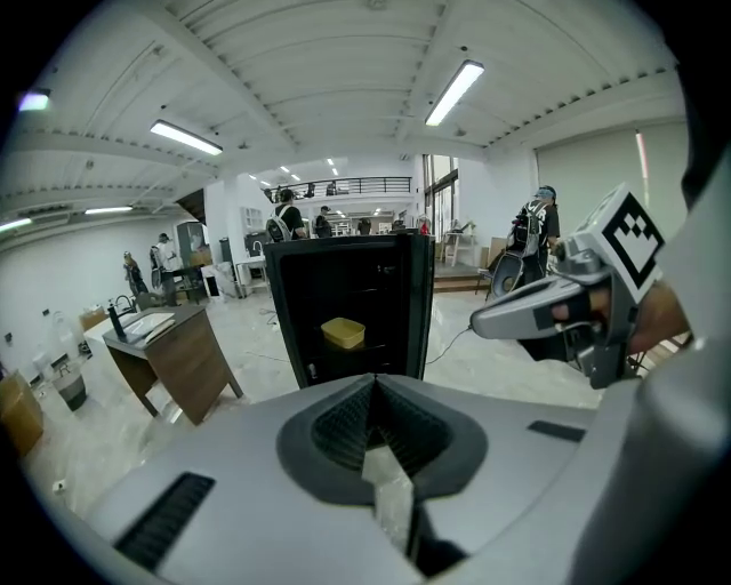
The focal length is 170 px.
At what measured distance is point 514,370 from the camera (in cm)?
112.2

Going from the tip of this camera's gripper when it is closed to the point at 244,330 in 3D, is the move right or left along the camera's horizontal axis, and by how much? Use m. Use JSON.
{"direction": "left", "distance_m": 1.647}

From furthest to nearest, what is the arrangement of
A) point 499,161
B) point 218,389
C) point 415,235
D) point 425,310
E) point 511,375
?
point 499,161 > point 511,375 > point 218,389 > point 425,310 > point 415,235

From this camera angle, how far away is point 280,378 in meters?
1.253

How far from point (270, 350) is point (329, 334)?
1411 mm

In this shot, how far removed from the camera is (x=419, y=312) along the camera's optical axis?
469 millimetres

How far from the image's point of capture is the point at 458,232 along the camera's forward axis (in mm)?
3664

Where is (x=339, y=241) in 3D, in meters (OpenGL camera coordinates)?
(-0.069, 0.120, -0.402)

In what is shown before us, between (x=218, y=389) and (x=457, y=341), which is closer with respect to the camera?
(x=218, y=389)

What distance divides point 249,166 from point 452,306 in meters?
4.635

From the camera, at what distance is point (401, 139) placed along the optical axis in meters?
2.492

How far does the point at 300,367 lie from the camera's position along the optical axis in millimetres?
482

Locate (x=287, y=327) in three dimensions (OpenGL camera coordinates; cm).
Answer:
(-21.9, -9.7, -43.5)

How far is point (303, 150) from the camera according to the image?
105.00 inches

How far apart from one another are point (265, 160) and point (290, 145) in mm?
785

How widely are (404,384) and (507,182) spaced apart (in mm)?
3977

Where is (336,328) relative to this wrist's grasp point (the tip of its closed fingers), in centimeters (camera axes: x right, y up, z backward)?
(-13.9, -9.9, -58.0)

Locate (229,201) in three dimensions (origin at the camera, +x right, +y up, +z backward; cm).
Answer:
(-287.7, 185.6, -275.2)

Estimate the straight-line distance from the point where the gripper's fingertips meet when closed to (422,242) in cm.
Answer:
37.2

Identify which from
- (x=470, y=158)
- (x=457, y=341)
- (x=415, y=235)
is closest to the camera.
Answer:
(x=415, y=235)

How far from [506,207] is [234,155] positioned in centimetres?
517.5

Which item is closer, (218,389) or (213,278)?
(218,389)

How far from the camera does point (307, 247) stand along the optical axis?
38.8 centimetres

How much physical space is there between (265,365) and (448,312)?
2.260 meters

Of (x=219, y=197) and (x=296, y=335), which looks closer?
(x=296, y=335)

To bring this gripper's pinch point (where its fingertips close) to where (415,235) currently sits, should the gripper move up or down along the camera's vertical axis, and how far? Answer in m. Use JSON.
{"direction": "up", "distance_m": 0.192}

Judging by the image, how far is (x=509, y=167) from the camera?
2174mm
